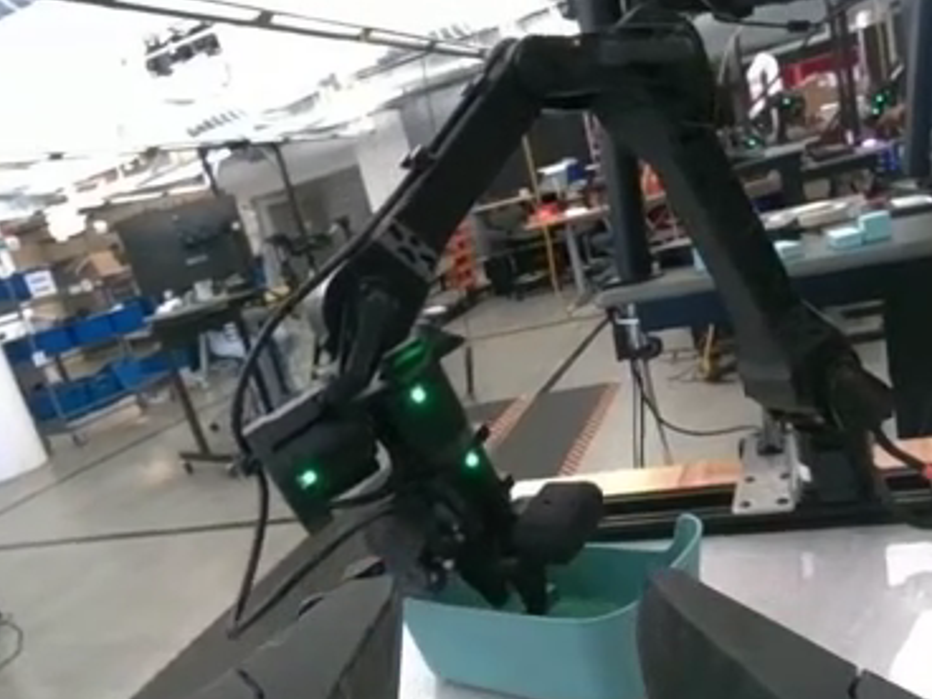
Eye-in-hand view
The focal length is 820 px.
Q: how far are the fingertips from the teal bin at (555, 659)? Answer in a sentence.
Measured from the fingertips, the teal bin is 41.4 cm away.
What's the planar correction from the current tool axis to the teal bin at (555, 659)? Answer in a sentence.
The alignment correction needed for the teal bin at (555, 659) in gripper coordinates is 5.5 cm to the right and 23.5 cm down.
